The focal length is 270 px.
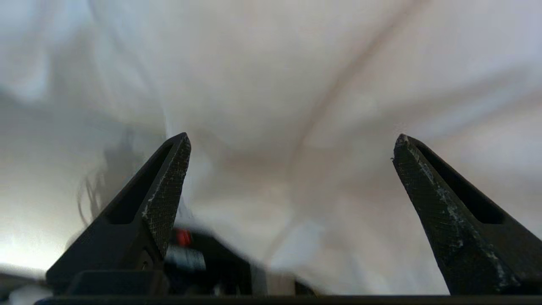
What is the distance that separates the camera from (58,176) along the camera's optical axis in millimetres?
975

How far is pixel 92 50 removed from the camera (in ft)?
0.724

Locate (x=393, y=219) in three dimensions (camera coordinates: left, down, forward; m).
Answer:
(-0.071, 0.039, 0.160)

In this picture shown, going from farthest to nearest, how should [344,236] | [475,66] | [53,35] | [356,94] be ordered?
[53,35], [344,236], [356,94], [475,66]

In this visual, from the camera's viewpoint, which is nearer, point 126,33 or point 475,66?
point 475,66

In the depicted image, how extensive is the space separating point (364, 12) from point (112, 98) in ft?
0.784

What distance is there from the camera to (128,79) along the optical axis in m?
0.225

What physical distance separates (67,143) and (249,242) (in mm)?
1028

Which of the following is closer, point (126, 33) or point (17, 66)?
point (126, 33)

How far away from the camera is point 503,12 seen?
0.098 meters

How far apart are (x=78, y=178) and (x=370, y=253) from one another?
107.2cm

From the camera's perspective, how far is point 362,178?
14.7 cm

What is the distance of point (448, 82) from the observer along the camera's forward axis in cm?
11.5

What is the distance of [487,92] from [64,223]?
4.044 feet

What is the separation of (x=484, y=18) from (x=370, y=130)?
0.195 ft

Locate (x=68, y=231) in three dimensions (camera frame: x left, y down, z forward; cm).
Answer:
(72.6, 28.1, 97.0)

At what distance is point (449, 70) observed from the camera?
0.113 metres

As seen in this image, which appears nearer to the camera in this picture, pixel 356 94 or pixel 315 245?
pixel 356 94

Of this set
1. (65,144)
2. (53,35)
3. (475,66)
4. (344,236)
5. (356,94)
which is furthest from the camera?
(65,144)

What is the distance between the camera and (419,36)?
11.5cm

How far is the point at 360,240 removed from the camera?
17.7 cm

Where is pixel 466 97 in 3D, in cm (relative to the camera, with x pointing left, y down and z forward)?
(-8.3, -2.4, 11.6)
